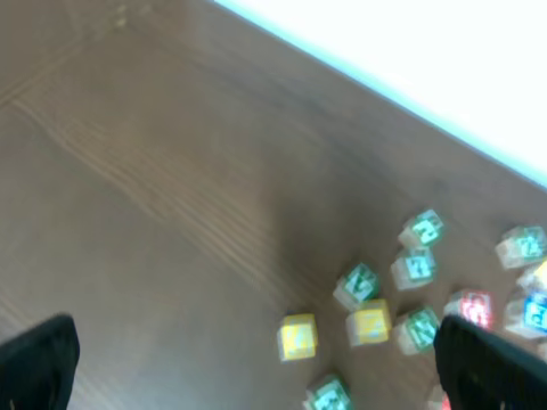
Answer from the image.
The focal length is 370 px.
If you measured straight from pixel (474, 338) to pixel (429, 89) with a ruler, what would you get? I need it in inches. Answer in JSON. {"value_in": 20.1}
Which lies at a shorter distance from the camera: pixel (474, 338) or pixel (40, 128)? Answer in JSON. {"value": "pixel (474, 338)"}
What's the distance from my viewpoint to pixel (132, 195)? I need it in inches. Answer in JSON. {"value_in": 17.2}
Tell me the distance from the camera to pixel (470, 343). I need it in inches. Answer in JSON. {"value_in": 3.3}
how far away is pixel (40, 128) from pixel (241, 324)
I need it in inches. Answer in JSON. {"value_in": 14.2}
Which is at a greater distance from the camera, pixel (429, 89) or pixel (241, 324)? Answer in JSON. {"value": "pixel (429, 89)"}
Tell me the distance from the camera to pixel (31, 300). I need it in inches. Answer in JSON. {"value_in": 14.5}
Please estimate how far pixel (31, 300) lies from pixel (470, 343). I need it in inches. Answer in JSON. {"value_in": 16.4}
